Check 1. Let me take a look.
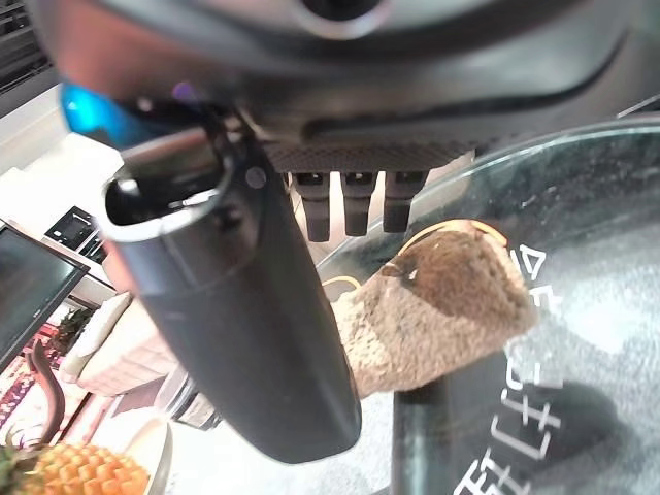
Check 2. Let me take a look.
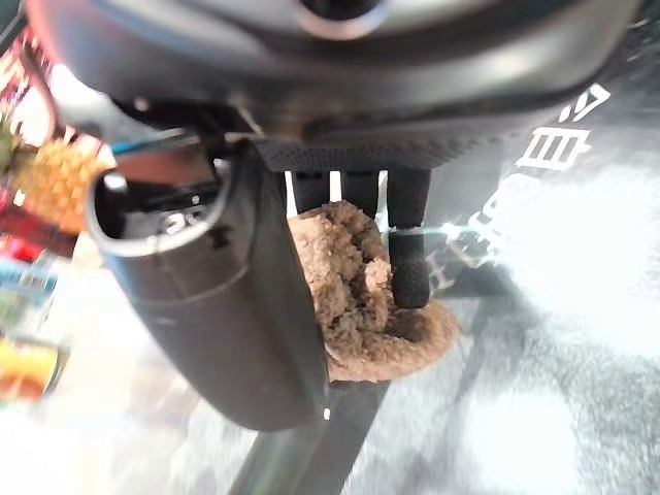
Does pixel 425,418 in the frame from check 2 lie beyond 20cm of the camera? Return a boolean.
False
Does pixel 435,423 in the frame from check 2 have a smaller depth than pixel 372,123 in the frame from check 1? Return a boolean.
False
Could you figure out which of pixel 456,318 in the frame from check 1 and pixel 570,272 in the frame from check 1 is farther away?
Pixel 570,272 in the frame from check 1
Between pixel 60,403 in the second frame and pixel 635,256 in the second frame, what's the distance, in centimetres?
Approx. 54.2cm
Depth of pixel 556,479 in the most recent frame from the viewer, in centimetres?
Approx. 10.5cm
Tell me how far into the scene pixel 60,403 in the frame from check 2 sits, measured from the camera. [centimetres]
Approx. 37.6cm
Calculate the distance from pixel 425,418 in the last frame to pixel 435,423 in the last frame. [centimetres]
Approx. 0.5cm
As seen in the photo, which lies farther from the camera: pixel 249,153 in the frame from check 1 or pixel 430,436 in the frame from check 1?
Pixel 430,436 in the frame from check 1
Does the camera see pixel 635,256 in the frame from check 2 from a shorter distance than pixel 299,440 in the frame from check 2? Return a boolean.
True
